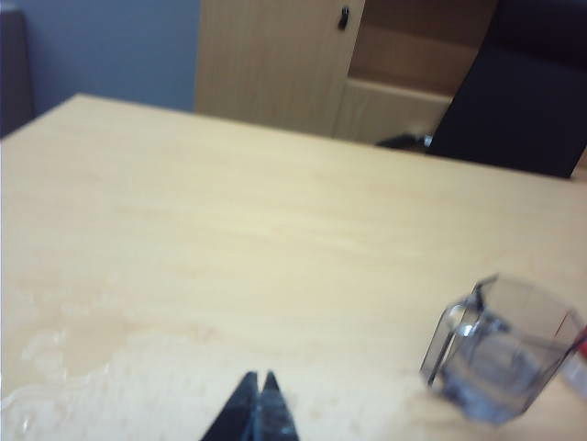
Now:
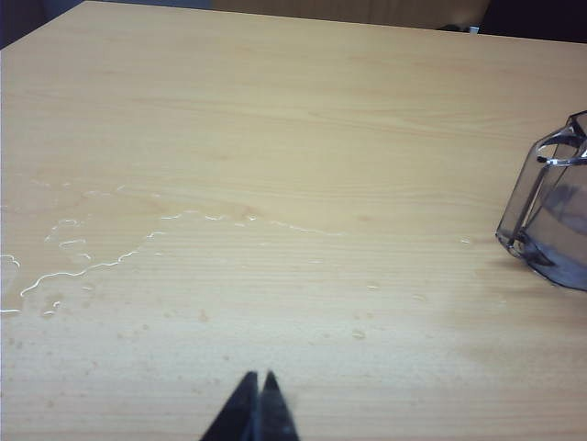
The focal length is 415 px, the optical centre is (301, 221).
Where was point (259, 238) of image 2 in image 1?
[218, 361]
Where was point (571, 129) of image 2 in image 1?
[475, 297]
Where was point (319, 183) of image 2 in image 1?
[276, 305]
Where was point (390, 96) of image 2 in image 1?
[345, 218]
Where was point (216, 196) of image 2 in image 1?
[183, 315]
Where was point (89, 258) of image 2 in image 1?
[62, 377]
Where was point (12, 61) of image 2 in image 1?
[4, 158]
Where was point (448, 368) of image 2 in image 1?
out of view
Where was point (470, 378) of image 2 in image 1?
out of view
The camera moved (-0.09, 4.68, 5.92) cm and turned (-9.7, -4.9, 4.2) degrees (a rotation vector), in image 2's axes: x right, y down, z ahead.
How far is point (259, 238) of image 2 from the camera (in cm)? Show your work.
In image 1: (218, 361)
Lens distortion: small
Without the rotation = (218, 361) rotated by (9.7, 4.9, -4.2) degrees = (264, 289)
Parallax in y = 289 − 238 = 51 px
Pixels from centre = 289 − 221 = 68 px
Depth = (focal length × move down − pixels from centre × move ahead) ÷ parallax = (415 × 4.68 − 68 × 5.92) ÷ 51 = (1942.2 − 402.56) ÷ 51 = 1539.64 ÷ 51 = 30.2 cm
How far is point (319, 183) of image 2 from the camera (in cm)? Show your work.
In image 1: (276, 305)
Lens distortion: small
Without the rotation = (276, 305) rotated by (9.7, 4.9, -4.2) degrees = (315, 234)
Parallax in y = 234 − 183 = 51 px
Pixels from centre = 234 − 221 = 13 px
Depth = (focal length × move down − pixels from centre × move ahead) ÷ parallax = (415 × 4.68 − 13 × 5.92) ÷ 51 = (1942.2 − 76.96) ÷ 51 = 1865.24 ÷ 51 = 36.6 cm
